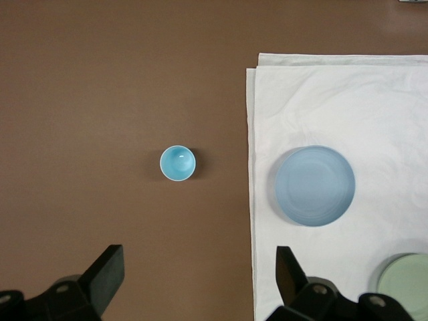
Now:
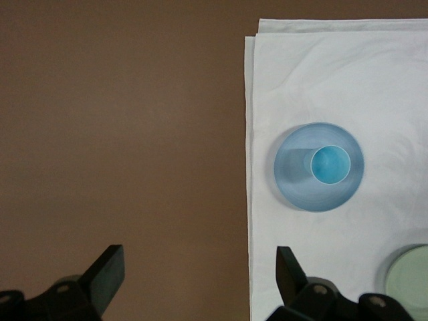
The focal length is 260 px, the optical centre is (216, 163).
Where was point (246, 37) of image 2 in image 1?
[247, 69]
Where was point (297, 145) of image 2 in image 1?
[295, 166]
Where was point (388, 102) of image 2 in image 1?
[374, 127]
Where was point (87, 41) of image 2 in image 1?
[100, 71]
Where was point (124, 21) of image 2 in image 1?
[135, 53]
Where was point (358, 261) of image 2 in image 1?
[352, 271]
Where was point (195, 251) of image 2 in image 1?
[202, 266]
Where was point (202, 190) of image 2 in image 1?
[208, 208]
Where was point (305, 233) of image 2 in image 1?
[304, 246]
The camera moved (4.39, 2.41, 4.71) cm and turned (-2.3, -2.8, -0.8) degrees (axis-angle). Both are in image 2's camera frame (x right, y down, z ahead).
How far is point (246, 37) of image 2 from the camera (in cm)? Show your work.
In image 1: (247, 69)
Lens distortion: small
With the camera's turn undone = (247, 69) rotated by (2.3, 2.8, 0.8) degrees = (262, 57)
Disparity in y = 57 - 37 = 20 px
Pixels from centre = 57 - 163 = -106 px
Depth = (focal length · move down - pixels from centre · move ahead) / disparity = (260 · 2.41 - (-106) · 4.71) / 20 = (626.6 - (-499.26)) / 20 = 1125.86 / 20 = 56.3 cm
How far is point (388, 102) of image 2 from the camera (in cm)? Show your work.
In image 1: (374, 127)
Lens distortion: small
With the camera's turn undone = (374, 127) rotated by (2.3, 2.8, 0.8) degrees = (394, 117)
Disparity in y = 117 - 102 = 15 px
Pixels from centre = 117 - 163 = -46 px
Depth = (focal length · move down - pixels from centre · move ahead) / disparity = (260 · 2.41 - (-46) · 4.71) / 15 = (626.6 - (-216.66)) / 15 = 843.26 / 15 = 56.2 cm
